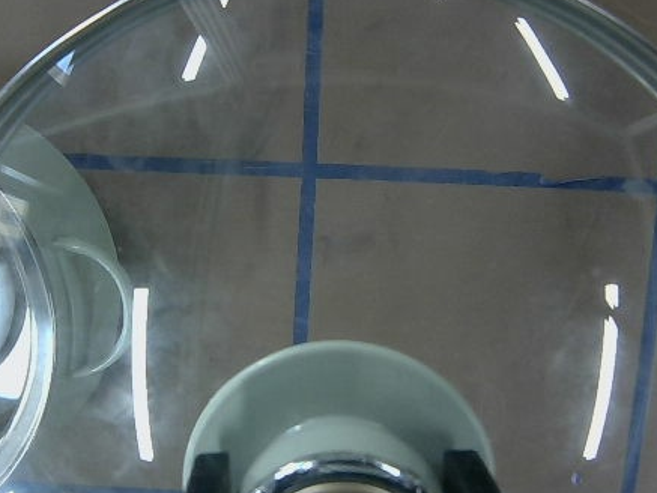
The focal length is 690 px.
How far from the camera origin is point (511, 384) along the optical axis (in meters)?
0.489

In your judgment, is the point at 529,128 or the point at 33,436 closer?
the point at 33,436

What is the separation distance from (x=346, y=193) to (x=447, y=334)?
11.9 centimetres

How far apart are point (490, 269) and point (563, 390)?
99 mm

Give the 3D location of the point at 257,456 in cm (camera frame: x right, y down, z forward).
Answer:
(-1.5, 4.5, 15.0)

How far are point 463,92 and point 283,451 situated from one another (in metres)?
0.349

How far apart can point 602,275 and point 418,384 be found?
0.355 meters

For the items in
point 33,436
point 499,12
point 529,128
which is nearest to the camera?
point 499,12

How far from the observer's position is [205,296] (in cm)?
43.9

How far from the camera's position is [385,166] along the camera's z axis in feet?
1.515

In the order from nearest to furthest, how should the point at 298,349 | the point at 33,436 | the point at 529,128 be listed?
the point at 298,349
the point at 33,436
the point at 529,128

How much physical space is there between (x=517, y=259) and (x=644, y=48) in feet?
0.975

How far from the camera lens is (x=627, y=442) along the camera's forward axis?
0.498 m

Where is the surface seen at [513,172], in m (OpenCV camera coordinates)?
(0.121, -0.049, 0.464)

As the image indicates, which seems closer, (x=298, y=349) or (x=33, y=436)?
(x=298, y=349)

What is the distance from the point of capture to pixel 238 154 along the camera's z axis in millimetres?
452

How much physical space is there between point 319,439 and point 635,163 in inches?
15.23

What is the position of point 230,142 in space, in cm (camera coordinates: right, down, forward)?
(-6.2, -6.7, 44.0)

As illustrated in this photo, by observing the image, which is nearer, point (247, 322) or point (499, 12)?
point (499, 12)

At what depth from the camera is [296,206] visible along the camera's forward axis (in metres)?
0.466

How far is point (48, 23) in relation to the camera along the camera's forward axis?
0.442 m

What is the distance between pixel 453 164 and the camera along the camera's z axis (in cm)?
46.2

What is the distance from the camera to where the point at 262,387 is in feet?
0.514
